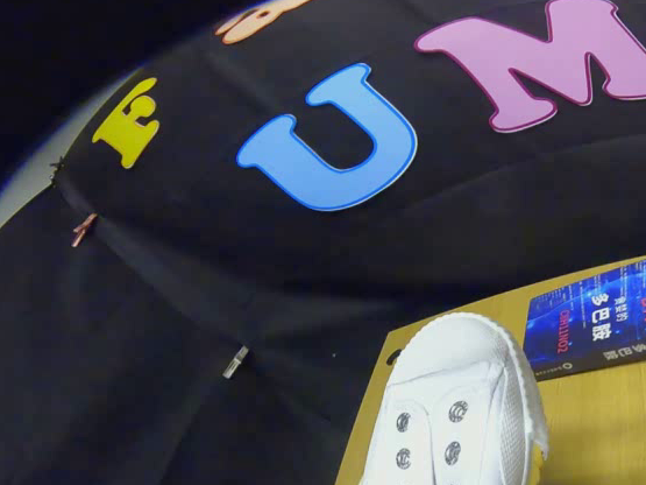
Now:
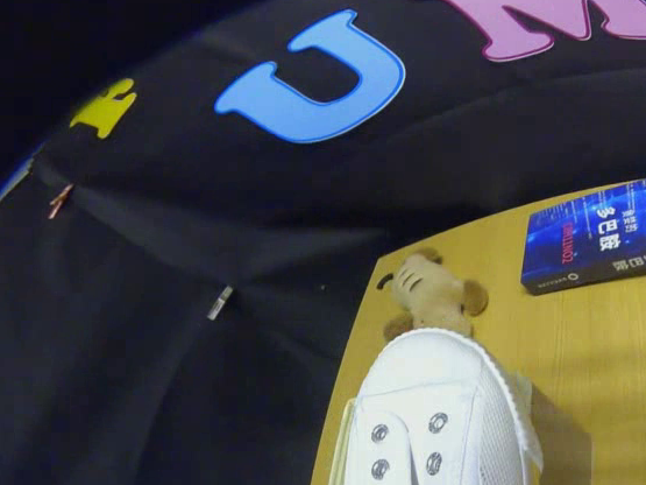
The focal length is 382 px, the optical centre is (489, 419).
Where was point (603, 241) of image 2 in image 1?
[595, 331]
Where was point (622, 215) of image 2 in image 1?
[614, 302]
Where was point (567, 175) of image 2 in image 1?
[566, 255]
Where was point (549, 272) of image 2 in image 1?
[546, 361]
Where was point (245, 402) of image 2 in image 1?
[256, 458]
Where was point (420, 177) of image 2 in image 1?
[431, 254]
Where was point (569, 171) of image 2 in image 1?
[568, 251]
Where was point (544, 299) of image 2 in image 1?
[541, 381]
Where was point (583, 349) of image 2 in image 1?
[575, 431]
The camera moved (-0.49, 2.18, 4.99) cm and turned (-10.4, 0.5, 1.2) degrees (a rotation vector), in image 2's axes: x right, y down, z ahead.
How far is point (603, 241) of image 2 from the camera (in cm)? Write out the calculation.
In image 1: (595, 331)
Lens distortion: too large to triangulate
Estimated depth ≈ 41.3 cm
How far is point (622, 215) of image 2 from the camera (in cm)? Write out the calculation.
In image 1: (614, 302)
Lens distortion: too large to triangulate
Estimated depth ≈ 40.9 cm
